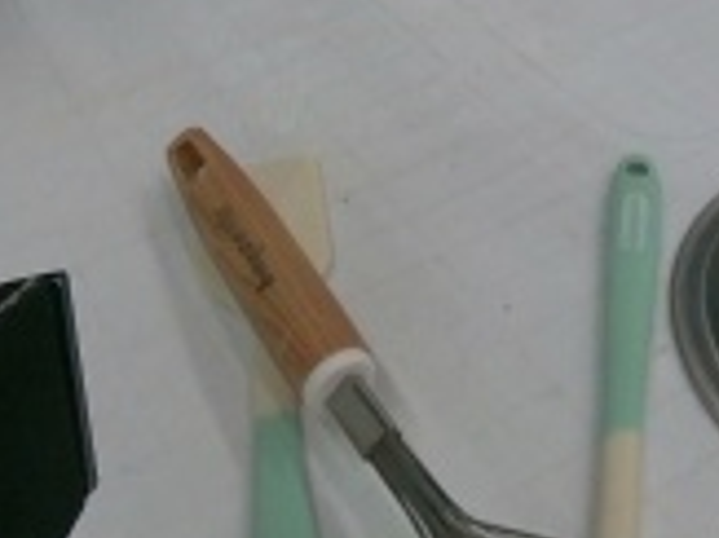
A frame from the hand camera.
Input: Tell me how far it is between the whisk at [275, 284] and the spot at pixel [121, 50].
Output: 17.8 cm
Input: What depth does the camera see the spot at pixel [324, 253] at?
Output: 29.1 cm
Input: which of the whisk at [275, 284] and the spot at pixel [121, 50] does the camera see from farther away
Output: the spot at pixel [121, 50]
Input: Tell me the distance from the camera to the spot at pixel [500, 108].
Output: 33.6 cm
